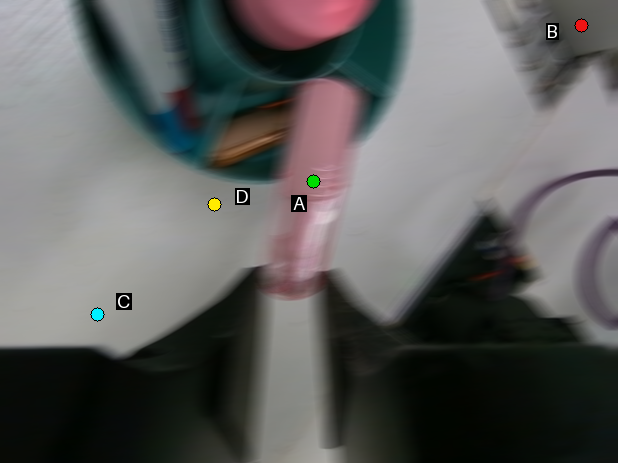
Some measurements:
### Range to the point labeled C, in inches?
10

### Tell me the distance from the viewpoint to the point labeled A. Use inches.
5

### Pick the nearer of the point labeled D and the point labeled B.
point labeled D

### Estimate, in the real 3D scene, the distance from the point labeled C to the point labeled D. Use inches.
4

